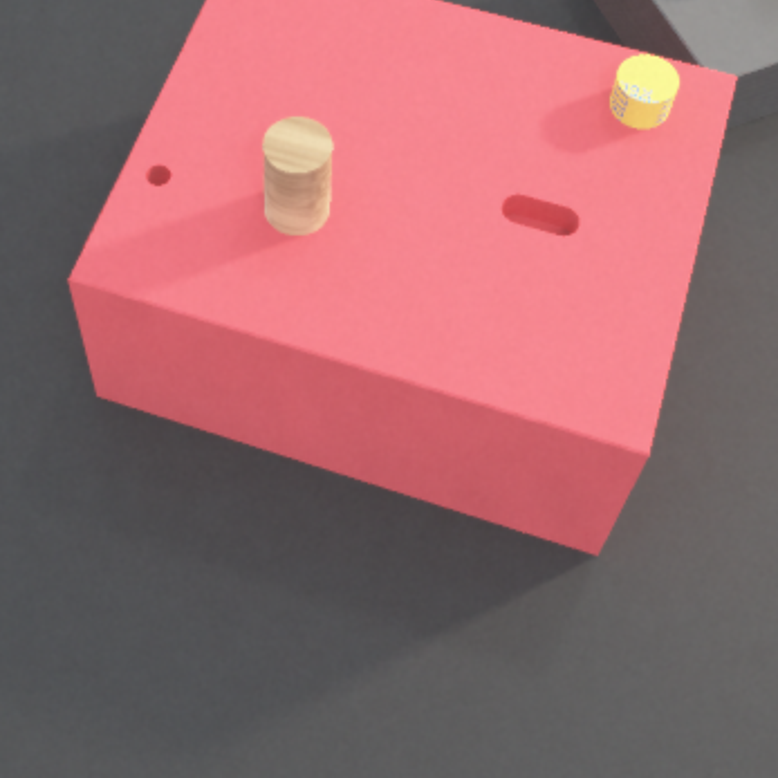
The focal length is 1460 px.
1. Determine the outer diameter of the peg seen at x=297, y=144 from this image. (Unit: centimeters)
1.4 centimetres
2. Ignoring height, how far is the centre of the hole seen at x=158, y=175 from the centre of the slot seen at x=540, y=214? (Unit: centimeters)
8.4 centimetres
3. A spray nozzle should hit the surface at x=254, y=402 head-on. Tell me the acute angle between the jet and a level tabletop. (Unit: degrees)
0 degrees
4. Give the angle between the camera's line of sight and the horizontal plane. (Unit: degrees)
63 degrees
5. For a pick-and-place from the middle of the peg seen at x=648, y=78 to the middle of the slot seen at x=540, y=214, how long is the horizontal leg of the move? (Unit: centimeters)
3.9 centimetres
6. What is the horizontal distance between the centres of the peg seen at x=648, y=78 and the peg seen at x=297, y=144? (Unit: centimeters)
8.3 centimetres
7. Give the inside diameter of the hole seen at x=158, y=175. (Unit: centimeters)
0.6 centimetres
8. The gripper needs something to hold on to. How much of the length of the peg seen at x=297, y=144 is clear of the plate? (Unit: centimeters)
2.3 centimetres
